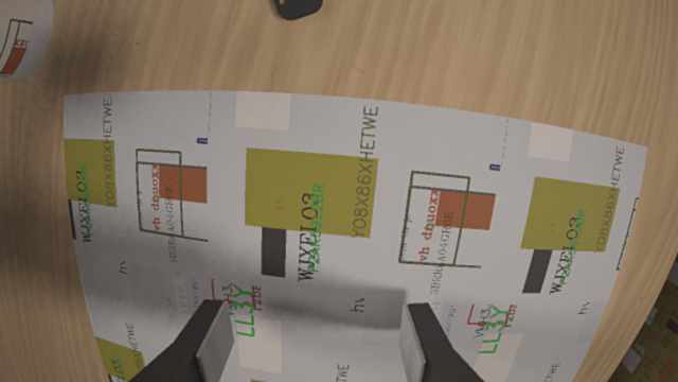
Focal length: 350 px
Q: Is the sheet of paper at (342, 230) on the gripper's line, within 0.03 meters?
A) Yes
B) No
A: B
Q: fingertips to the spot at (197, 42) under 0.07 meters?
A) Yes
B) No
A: B
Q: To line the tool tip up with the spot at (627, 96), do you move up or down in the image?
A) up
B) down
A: A
